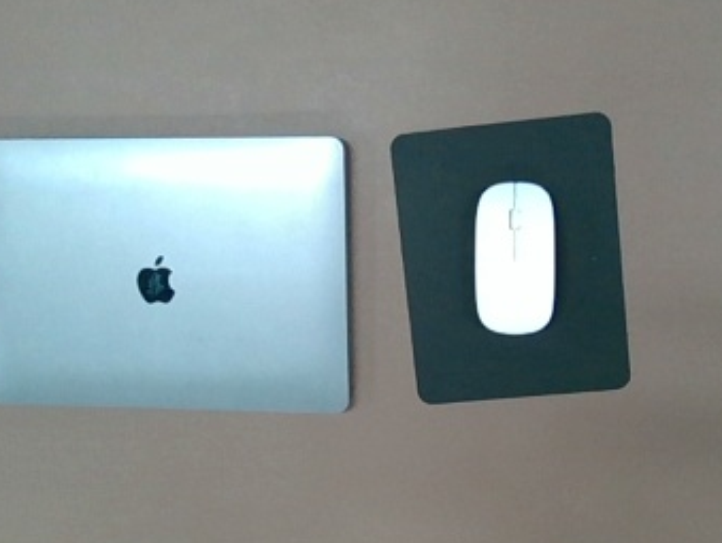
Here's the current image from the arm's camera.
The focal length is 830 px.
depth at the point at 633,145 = 592 mm
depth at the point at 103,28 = 657 mm
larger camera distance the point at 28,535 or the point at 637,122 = The point at 28,535
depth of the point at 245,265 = 645 mm
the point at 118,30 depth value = 655 mm
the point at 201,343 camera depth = 660 mm
